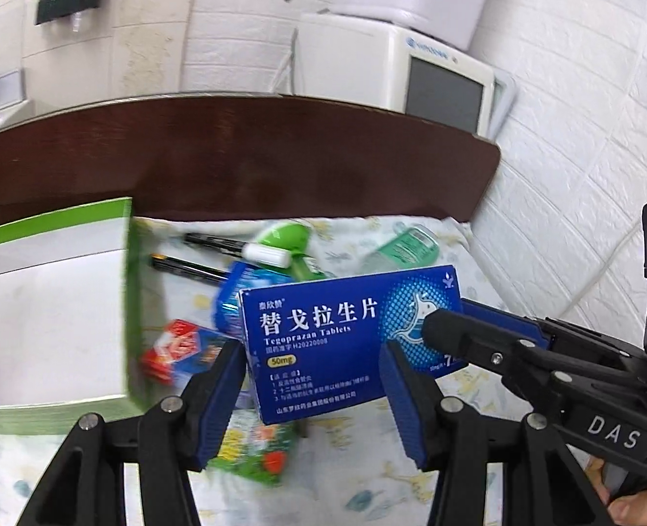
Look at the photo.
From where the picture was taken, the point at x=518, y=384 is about 8 cm away.
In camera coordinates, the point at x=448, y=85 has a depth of 39 cm.
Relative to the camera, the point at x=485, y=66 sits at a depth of 36 cm.
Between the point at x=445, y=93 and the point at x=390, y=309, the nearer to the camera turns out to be the point at x=390, y=309.
